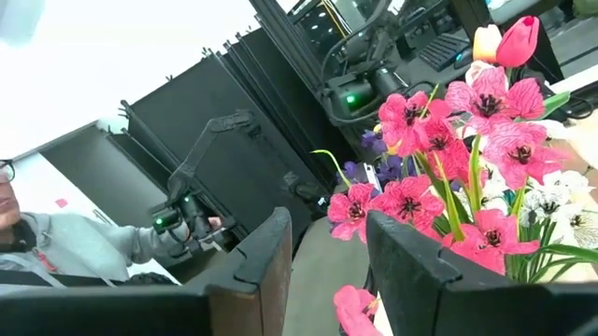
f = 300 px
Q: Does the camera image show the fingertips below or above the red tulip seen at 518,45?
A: Below.
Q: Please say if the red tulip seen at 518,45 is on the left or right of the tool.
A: Right.
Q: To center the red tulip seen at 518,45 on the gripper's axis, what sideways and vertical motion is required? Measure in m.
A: 0.196 m right and 0.066 m up.
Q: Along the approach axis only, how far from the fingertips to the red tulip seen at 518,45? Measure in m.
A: Approximately 0.218 m.
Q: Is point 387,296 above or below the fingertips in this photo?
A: Below.
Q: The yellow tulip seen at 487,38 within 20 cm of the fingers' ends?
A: No.
